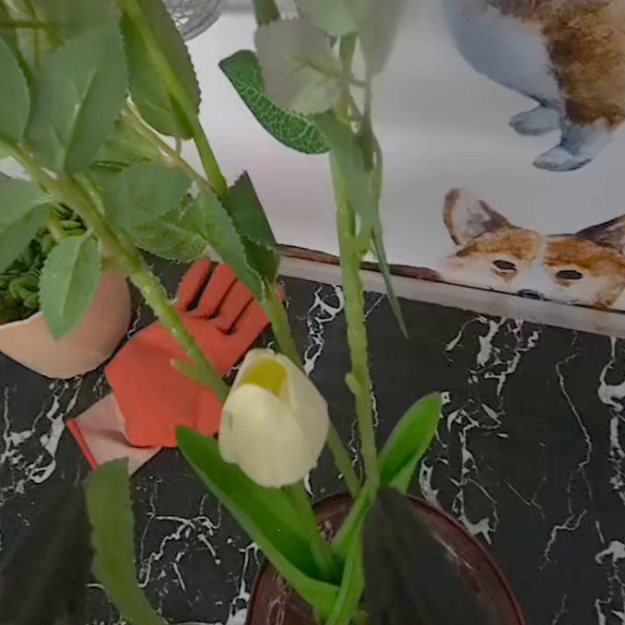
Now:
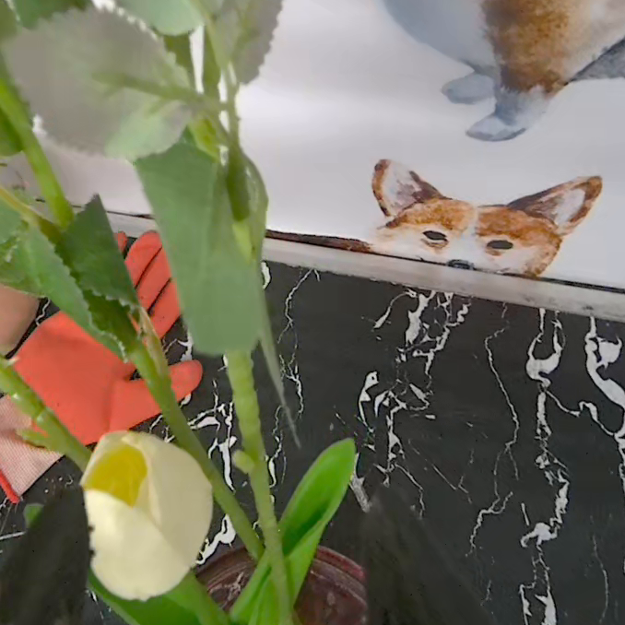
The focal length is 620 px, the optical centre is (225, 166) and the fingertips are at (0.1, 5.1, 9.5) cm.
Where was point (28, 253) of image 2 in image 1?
[200, 207]
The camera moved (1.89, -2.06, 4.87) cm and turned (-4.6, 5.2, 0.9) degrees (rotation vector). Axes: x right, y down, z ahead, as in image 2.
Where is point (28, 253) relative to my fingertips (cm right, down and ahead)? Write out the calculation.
Match in image 1: (200, 207)
Lens distortion: small
With the camera's turn undone = (200, 207) rotated by (4.6, -5.2, -0.9) degrees = (144, 158)
Parallax in x = 144 - 28 = 116 px
Pixels from centre = 144 - 225 = -81 px
Depth = (focal length * move right - pixels from centre * move ahead) / parallax = (620 * 1.89 - (-81) * 4.87) / 116 = (1171.8 - (-394.47)) / 116 = 1566.27 / 116 = 13.5 cm
Right of the camera ~ -4.3 cm
Down from the camera ~ 1.7 cm
From the fingertips = (right, down, depth) - fingertips = (-4.3, 1.7, 13.5) - (0.1, 5.1, 9.5) = (-4.4, -3.4, 4.0) cm
Between the fingers? no
